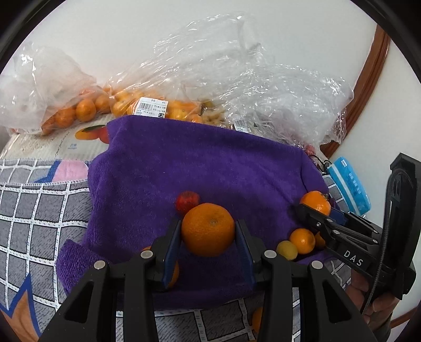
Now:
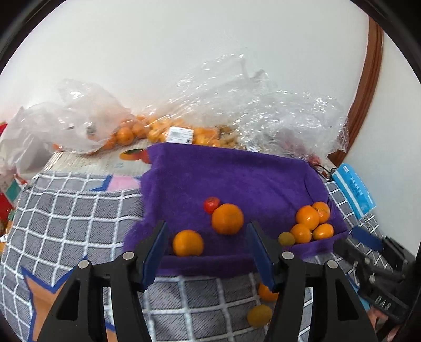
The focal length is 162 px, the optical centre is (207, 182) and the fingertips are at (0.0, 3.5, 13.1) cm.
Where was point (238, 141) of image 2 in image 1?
[224, 117]
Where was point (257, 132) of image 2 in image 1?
[250, 108]
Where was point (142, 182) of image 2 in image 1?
[91, 168]
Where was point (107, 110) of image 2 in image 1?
[65, 77]
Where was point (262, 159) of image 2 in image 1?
[254, 141]
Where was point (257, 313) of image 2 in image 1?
out of view
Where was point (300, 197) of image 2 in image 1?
[297, 192]
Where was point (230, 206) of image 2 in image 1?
[211, 207]
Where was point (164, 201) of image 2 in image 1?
[120, 196]
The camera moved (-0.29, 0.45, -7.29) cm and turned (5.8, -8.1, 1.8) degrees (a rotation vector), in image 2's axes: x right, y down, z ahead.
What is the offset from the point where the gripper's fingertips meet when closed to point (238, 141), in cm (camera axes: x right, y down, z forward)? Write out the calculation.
In image 1: (224, 117)
Lens distortion: small
Corrected for the turn = (224, 117) rotated by (-5.8, 8.1, -1.8) degrees = (245, 133)
Disparity in y = 133 − 141 = -8 px, too small to triangulate
Estimated depth ≈ 33.4 cm
Right of the camera ≈ 6.5 cm
Down from the camera ≈ -8.9 cm
From the fingertips = (right, down, depth) − fingertips = (6.5, -8.9, 33.4) − (0.0, 3.5, 13.1) = (6.5, -12.4, 20.3) cm
If I closed now, would that point be between the fingertips? no
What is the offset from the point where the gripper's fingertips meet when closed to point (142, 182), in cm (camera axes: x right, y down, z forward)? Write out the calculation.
In image 1: (91, 168)
Lens distortion: too large to triangulate
Estimated depth ≈ 21.3 cm
Right of the camera ≈ -9.1 cm
Down from the camera ≈ -0.1 cm
From the fingertips = (right, down, depth) − fingertips = (-9.1, -0.1, 21.3) − (0.0, 3.5, 13.1) = (-9.1, -3.6, 8.2) cm
If I closed now, would that point be between the fingertips? no
